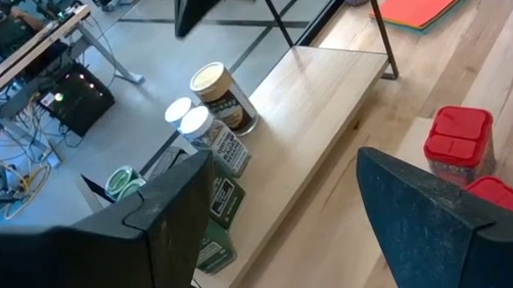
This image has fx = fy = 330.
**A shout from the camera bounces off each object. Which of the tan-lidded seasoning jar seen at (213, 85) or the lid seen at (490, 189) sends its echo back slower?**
the tan-lidded seasoning jar

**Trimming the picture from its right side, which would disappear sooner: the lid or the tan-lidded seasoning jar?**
the lid

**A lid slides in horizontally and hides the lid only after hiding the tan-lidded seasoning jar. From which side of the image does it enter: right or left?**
left

